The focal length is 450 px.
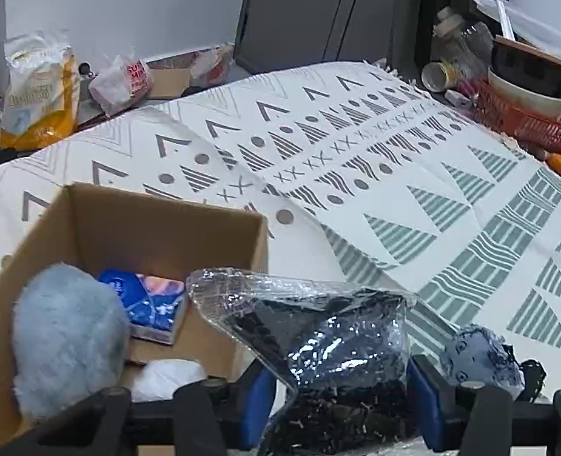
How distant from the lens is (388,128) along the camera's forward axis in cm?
58.4

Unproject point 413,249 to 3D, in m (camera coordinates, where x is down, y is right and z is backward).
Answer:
(0.020, 0.130, -0.428)

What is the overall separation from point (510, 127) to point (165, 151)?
51.3 cm

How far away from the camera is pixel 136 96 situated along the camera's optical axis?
1.328 metres

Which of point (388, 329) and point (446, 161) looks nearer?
point (388, 329)

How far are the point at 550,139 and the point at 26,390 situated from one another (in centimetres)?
76.4

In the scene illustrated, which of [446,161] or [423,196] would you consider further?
[446,161]

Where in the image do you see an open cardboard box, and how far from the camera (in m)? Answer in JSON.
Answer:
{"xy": [100, 222], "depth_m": 0.311}

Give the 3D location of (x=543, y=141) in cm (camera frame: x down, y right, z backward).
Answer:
(-15.0, 42.6, -64.3)

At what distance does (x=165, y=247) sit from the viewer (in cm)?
31.6

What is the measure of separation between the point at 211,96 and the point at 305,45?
1004 mm

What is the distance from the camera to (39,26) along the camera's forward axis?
108.2 centimetres

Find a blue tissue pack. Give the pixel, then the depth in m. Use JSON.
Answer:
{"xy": [148, 304], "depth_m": 0.307}

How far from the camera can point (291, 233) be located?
408 millimetres

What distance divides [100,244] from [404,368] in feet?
0.861

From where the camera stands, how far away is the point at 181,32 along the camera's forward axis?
1474 mm

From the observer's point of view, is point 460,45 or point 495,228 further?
point 460,45

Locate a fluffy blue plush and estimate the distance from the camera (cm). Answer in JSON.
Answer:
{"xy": [67, 338], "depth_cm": 22.3}

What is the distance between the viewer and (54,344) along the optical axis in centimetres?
22.0

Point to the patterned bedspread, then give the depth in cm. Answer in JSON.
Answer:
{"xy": [409, 168], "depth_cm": 52.5}

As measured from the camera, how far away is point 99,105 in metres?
1.311
